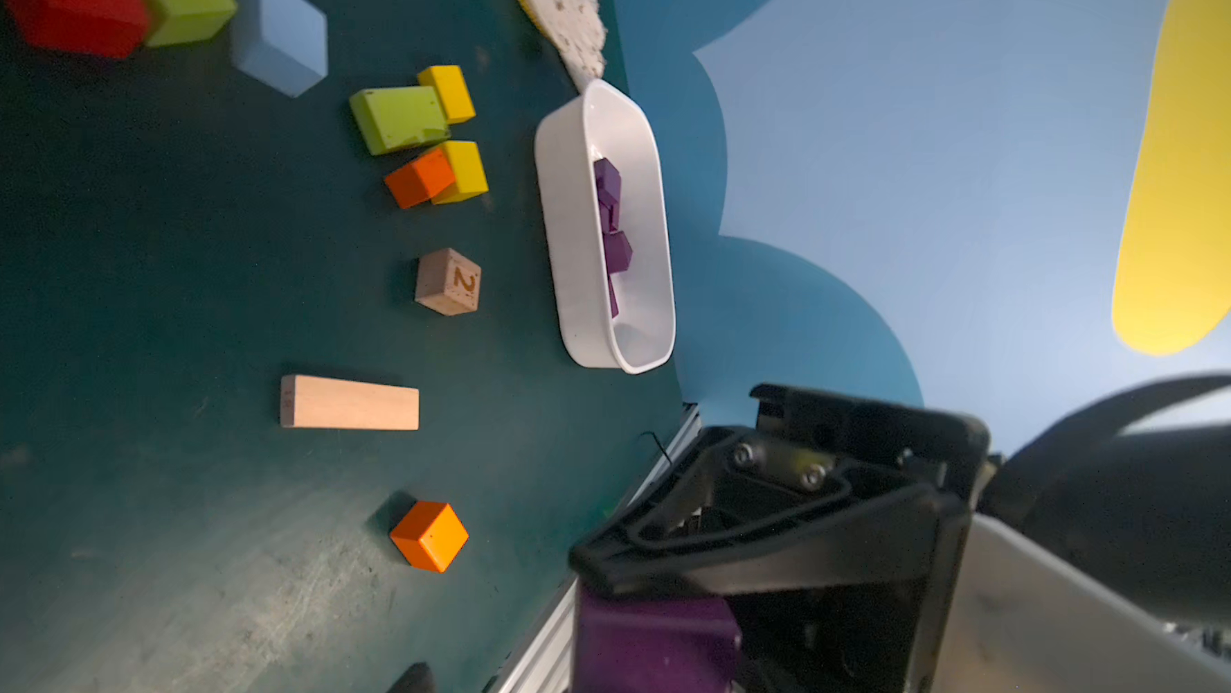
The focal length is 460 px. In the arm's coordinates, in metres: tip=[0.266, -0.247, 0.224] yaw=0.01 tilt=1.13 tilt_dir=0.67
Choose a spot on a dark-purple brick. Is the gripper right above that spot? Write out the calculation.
Dark-purple brick: pixel (653, 679)
Where the gripper would land: (593, 669)
Gap right in the picture ≈ 0.004 m
Gap up in the picture ≈ 0.000 m
Picture right, in the arm's axes = (cos(yaw), sin(yaw)) = (cos(0.01), sin(0.01)) = (1.000, 0.010)
Picture up, in the arm's axes = (-sin(yaw), cos(yaw)) = (-0.010, 1.000)
Move = gap right * picture right + gap up * picture up = 0.004 * (1.000, 0.010) + 0.000 * (-0.010, 1.000) = (0.004, 0.000) m
Target = tip + move = (0.266, -0.247) + (0.004, 0.000) = (0.270, -0.247) m
Length of the move = sqrt(0.004^2 + 0.000^2) = 0.004 m
Lined up (within 0.02 m)? 0.004 < 0.02, so yes
